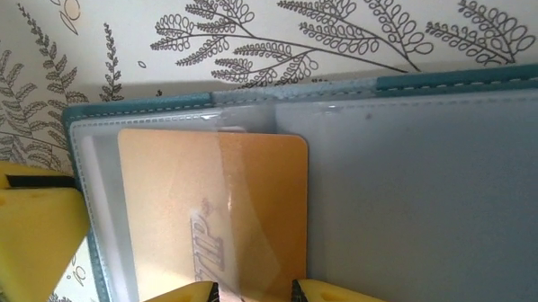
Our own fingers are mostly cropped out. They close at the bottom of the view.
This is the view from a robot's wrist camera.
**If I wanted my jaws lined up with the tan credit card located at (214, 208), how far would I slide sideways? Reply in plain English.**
For the tan credit card located at (214, 208): 0.011 meters to the left.

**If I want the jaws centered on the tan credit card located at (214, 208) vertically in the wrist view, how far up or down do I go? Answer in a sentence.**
Go 0.020 meters up.

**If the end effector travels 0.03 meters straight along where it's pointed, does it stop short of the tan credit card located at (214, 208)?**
no

